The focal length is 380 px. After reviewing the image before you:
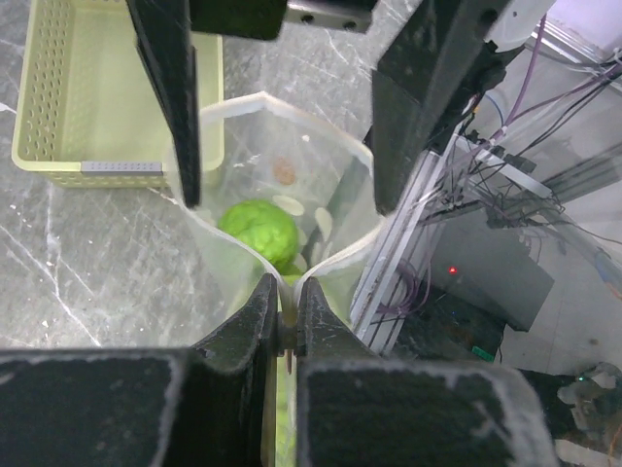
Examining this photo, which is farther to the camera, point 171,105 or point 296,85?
point 296,85

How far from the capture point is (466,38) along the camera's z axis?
12.8 centimetres

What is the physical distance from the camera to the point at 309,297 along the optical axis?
4.86 inches

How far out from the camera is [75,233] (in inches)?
17.56

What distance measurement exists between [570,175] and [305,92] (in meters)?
0.851

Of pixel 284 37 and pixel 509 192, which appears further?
pixel 509 192

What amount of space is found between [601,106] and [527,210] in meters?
0.379

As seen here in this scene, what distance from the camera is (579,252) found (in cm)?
83.5

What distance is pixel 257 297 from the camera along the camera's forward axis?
0.122m

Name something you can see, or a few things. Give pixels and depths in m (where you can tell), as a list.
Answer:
- zip-top bag (342,261): 0.152 m
- light-green balls (260,229)

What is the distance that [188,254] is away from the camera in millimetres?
464

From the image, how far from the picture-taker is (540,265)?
1010 millimetres

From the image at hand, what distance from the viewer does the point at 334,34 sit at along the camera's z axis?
0.592 metres

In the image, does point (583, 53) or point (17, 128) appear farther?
point (583, 53)

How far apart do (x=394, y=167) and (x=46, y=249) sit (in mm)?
443

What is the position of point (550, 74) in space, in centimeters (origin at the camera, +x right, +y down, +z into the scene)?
(47.2, -31.7, 73.8)

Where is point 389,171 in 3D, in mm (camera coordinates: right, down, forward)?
(33, -27, 158)

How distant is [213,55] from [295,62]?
0.393ft
